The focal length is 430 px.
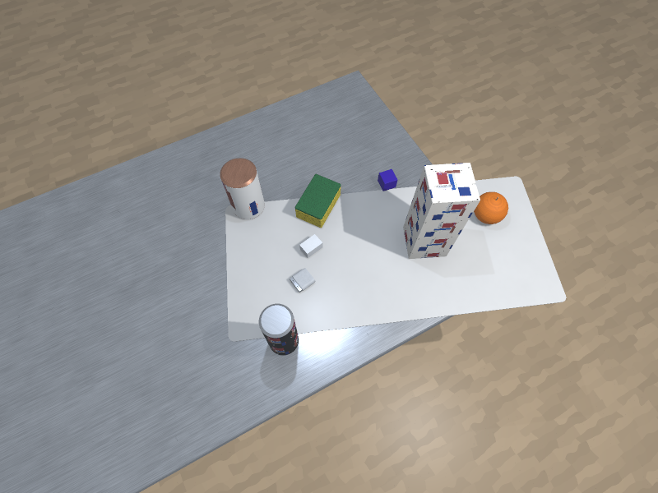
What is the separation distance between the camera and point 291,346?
2.346ft

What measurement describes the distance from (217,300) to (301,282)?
15.9 cm

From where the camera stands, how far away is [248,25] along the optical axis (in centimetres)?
202.9

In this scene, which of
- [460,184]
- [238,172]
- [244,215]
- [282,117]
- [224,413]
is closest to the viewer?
[460,184]

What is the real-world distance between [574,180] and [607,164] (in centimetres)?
16.5

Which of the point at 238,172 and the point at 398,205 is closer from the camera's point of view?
the point at 238,172

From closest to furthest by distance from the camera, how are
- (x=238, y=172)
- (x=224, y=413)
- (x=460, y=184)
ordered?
(x=460, y=184) → (x=224, y=413) → (x=238, y=172)

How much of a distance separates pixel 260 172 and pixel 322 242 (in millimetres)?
226

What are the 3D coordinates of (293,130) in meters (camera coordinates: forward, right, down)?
(0.975, -0.081, -0.263)

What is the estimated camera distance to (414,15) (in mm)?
2067

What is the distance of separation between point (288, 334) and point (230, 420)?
0.644 ft

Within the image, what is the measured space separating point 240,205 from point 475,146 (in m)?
1.222

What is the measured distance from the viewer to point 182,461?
0.683 meters

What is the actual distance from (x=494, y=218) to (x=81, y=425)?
81.3 centimetres

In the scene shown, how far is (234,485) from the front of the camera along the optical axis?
1.204 metres

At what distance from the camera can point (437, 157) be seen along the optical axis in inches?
66.95

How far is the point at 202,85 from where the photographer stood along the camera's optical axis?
185.9 cm

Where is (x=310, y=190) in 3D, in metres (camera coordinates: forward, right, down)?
(0.856, -0.037, -0.112)

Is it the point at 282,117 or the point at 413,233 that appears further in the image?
the point at 282,117

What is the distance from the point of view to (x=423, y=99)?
1.832 meters

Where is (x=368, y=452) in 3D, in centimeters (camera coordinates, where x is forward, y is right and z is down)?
(124.2, 11.5, 59.4)

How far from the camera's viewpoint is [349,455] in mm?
1238

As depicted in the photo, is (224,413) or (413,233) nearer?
(224,413)
